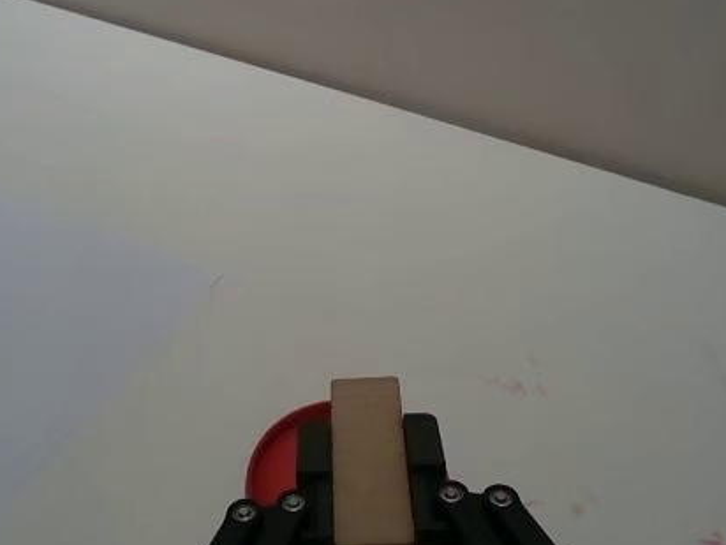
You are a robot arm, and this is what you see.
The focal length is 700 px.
<question>I need the actual distance from the surface at (x=134, y=11) to the surface at (x=681, y=408), not the on-screen one. Give it in mm.</question>
<answer>422</answer>
<question>From the stamp at (x=367, y=427), how far is the surface at (x=125, y=247), in mm?</question>
<answer>188</answer>
<question>Find the distance between the stamp at (x=367, y=427) and the camera. Give it in mm.</question>
<answer>160</answer>
<question>i need the depth for the surface at (x=679, y=524)
Give it in mm.</question>
<answer>232</answer>
<question>Which is farther from the spot the photo was taken from, the surface at (x=134, y=11) or the surface at (x=125, y=247)?</question>
<answer>surface at (x=134, y=11)</answer>
<question>Where along the depth axis is the surface at (x=348, y=198), counting from the camera, in mm?</question>
<answer>349</answer>
